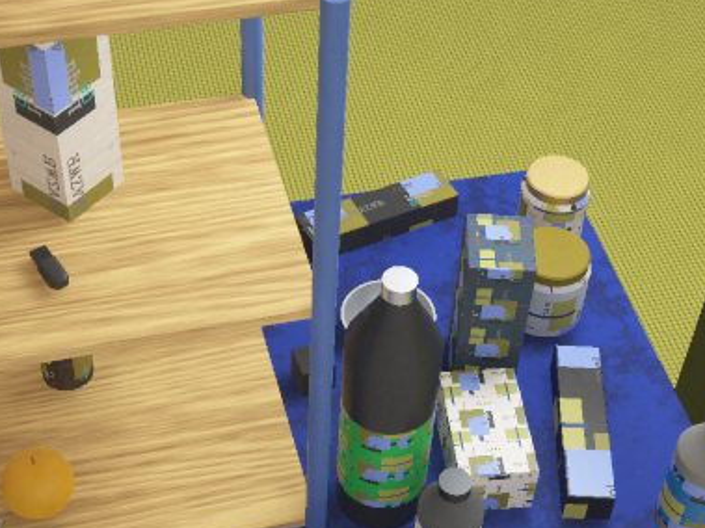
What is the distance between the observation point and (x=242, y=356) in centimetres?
148.5

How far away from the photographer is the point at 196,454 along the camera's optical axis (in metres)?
1.393

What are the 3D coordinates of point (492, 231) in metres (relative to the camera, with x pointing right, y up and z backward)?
(0.138, 0.032, -1.375)

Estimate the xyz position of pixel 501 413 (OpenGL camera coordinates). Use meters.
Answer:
(0.148, -0.149, -1.381)

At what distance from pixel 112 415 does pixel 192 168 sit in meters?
0.320

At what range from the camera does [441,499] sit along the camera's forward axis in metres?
1.242

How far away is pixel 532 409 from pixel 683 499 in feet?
0.685

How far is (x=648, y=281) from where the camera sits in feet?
8.016

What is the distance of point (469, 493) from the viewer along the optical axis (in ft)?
4.066

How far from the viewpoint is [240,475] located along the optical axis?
1.377 metres

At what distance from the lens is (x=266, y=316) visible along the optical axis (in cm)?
111.9

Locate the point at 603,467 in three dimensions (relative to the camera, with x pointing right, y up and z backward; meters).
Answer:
(0.248, -0.201, -1.369)

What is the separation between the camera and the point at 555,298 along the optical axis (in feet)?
4.868

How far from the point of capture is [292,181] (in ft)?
8.488
